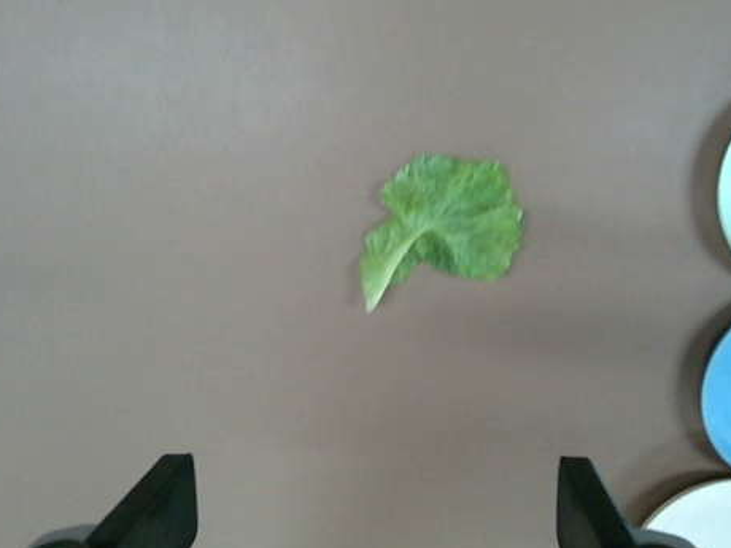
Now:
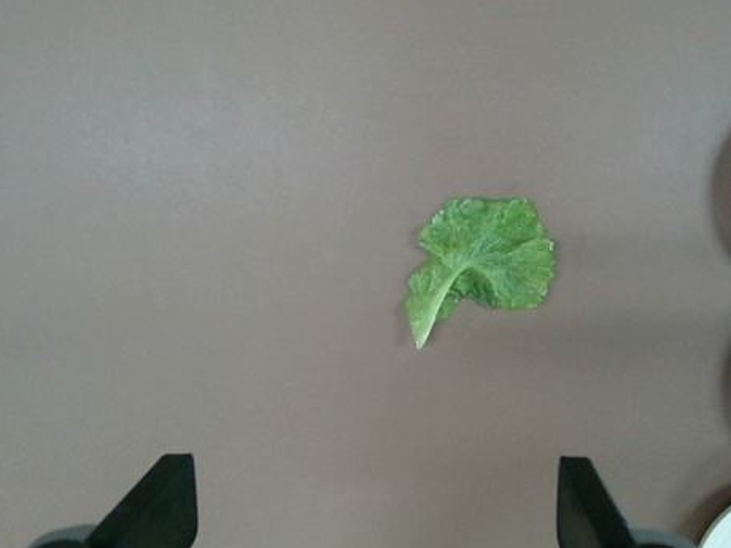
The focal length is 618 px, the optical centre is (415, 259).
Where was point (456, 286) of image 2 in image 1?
[415, 249]
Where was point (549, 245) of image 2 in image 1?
[517, 214]
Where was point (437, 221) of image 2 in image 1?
[401, 177]
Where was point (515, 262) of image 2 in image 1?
[480, 229]
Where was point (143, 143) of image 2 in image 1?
[85, 59]
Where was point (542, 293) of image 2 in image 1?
[505, 264]
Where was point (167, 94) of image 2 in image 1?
[115, 7]
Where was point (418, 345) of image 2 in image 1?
[369, 308]
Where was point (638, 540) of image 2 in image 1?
on the gripper
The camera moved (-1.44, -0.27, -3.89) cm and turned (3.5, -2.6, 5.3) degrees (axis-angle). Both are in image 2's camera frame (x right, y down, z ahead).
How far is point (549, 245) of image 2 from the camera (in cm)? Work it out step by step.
Match in image 1: (517, 214)
Lens distortion: small
Without the rotation = (517, 214) rotated by (-3.5, 2.6, -5.3) degrees = (543, 241)
Shift in x = 543 - 549 = -6 px, too small to triangulate
Depth by eye: about 59.4 cm
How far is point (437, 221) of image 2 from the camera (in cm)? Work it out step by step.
Match in image 1: (401, 177)
Lens distortion: small
Without the rotation = (401, 177) rotated by (-3.5, 2.6, -5.3) degrees = (423, 215)
Shift in x = 423 - 437 = -14 px
Pixels from centre = 423 - 415 = 8 px
Depth = (focal length * move right - pixels from centre * move ahead) / shift = (618 * (-1.44) - 8 * (-3.89)) / (-14) = (-889.92 - (-31.12)) / (-14) = -858.8 / (-14) = 61.3 cm
